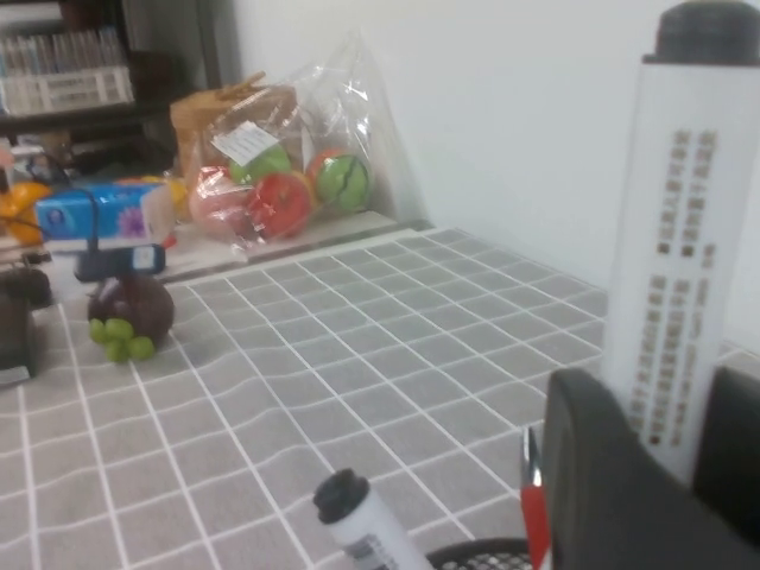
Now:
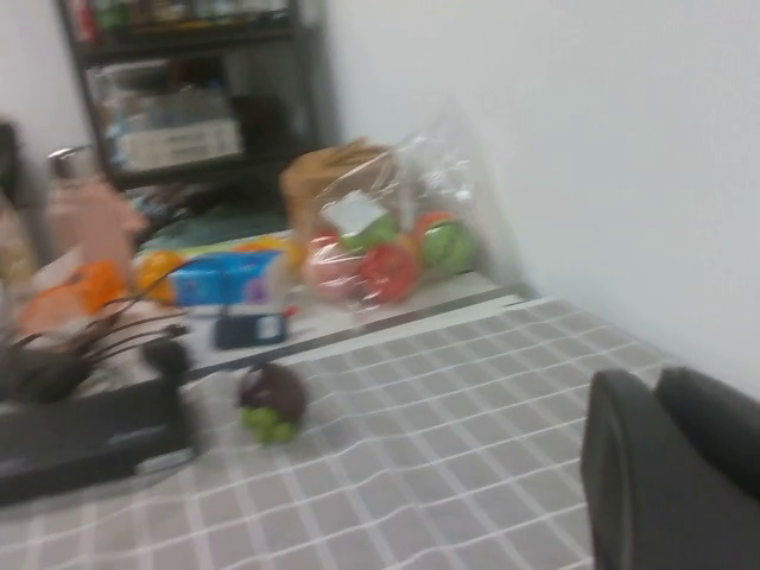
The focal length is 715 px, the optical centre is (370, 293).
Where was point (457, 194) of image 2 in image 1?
[355, 128]
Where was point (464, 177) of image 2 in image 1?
[363, 109]
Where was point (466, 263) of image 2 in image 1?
[362, 198]
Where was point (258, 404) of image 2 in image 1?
[112, 316]
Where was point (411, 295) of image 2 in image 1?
[304, 229]
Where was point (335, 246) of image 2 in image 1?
[222, 176]
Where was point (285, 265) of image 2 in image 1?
[168, 199]
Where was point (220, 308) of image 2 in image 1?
[92, 241]
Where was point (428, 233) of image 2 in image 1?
[322, 165]
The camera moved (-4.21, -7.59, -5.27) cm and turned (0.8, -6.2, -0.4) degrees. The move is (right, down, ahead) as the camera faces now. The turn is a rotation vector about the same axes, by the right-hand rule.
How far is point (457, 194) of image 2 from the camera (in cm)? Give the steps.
Match in image 1: (355, 128)
Lens distortion: small
Corrected for the turn = (355, 128) rotated by (-0.8, 6.2, 0.4) degrees = (434, 138)
Parallax in y = 138 - 194 = -56 px
Pixels from centre = 138 - 293 = -155 px
Depth = (focal length * move down - pixels from centre * move ahead) / parallax = (715 * (-7.59) - (-155) * (-5.27)) / (-56) = (-5426.85 - 816.85) / (-56) = -6243.7 / (-56) = 111.5 cm
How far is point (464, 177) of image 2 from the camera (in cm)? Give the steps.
Match in image 1: (363, 109)
Lens distortion: small
Corrected for the turn = (363, 109) rotated by (-0.8, 6.2, 0.4) degrees = (442, 119)
Parallax in y = 119 - 177 = -58 px
Pixels from centre = 119 - 293 = -174 px
Depth = (focal length * move down - pixels from centre * move ahead) / parallax = (715 * (-7.59) - (-174) * (-5.27)) / (-58) = (-5426.85 - 916.98) / (-58) = -6343.83 / (-58) = 109.4 cm
